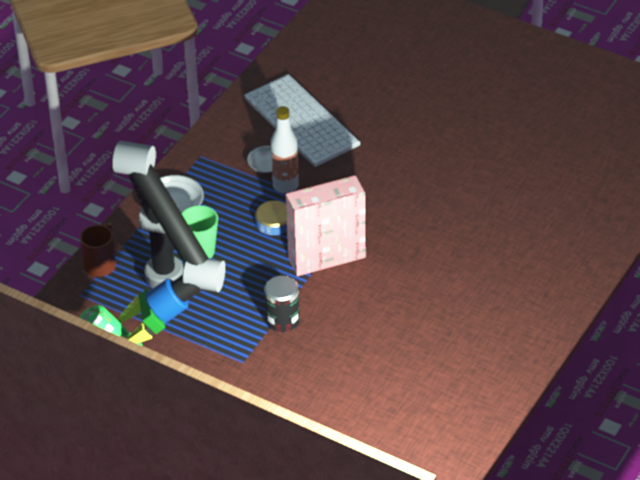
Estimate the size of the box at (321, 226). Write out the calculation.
True span ≈ 17.5 cm
Opposite edges: (288, 235), (364, 215)
Apparent span = √((364 - 288)² + (235 - 215)²) = 79 px
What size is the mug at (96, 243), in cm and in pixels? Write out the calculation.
True span ≈ 11.2 cm
Opposite edges: (94, 225), (101, 275)
Apparent span = √((101 - 94)² + (275 - 225)²) = 50 px
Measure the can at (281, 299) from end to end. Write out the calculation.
True span ≈ 12.5 cm
Opposite edges: (281, 276), (283, 332)
Apparent span = √((283 - 281)² + (332 - 276)²) = 56 px
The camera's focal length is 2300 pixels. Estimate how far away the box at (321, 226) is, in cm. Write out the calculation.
Depth = focal length × true span / apparent span = 2300 × 17.5 / 79 = 509.5 cm
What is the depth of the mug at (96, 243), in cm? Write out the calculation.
Depth = focal length × true span / apparent span = 2300 × 11.2 / 50 = 515.2 cm
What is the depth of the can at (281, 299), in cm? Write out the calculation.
Depth = focal length × true span / apparent span = 2300 × 12.5 / 56 = 513.4 cm
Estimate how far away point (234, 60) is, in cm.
667.0
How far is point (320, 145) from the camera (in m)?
5.446
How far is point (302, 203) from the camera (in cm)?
503.7
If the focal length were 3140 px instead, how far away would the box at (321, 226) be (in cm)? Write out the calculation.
Depth = focal length × true span / apparent span = 3140 × 17.5 / 79 = 695.6 cm
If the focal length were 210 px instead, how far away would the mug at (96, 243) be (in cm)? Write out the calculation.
Depth = focal length × true span / apparent span = 210 × 11.2 / 50 = 47.0 cm
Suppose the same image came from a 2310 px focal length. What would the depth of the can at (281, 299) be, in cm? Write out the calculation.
Depth = focal length × true span / apparent span = 2310 × 12.5 / 56 = 515.6 cm
